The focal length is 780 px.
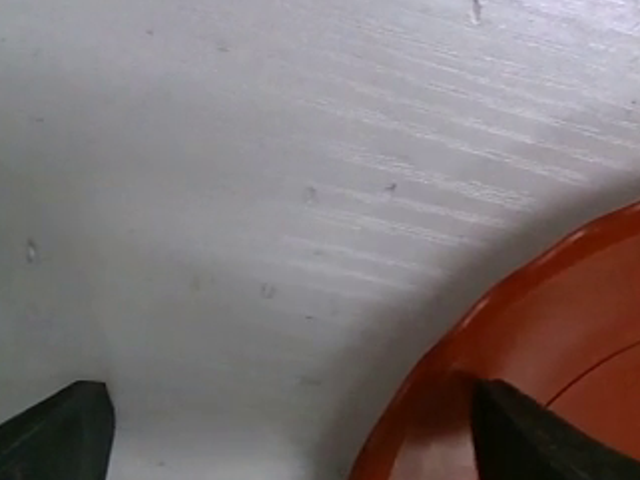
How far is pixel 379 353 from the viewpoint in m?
0.15

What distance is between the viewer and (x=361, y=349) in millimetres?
148

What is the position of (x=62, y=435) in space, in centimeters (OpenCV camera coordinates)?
(-4.0, 3.1, 12.0)

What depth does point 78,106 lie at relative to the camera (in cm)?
13.7

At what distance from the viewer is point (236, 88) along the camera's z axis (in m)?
0.14

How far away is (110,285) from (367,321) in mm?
48

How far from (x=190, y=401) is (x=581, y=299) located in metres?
0.08

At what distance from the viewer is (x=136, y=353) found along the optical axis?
14.7cm

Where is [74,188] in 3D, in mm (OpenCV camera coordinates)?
(-44, -9, 140)

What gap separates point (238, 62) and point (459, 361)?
0.07m

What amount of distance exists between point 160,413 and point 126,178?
4.6 cm

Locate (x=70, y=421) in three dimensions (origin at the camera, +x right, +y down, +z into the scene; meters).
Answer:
(-0.041, 0.030, 0.124)

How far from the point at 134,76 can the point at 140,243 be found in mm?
29

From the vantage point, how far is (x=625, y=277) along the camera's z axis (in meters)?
0.14

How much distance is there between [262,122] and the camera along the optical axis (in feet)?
0.46

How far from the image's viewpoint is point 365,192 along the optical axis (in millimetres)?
142

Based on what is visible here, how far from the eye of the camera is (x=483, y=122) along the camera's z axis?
14.0 centimetres

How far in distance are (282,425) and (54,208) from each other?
0.06 metres
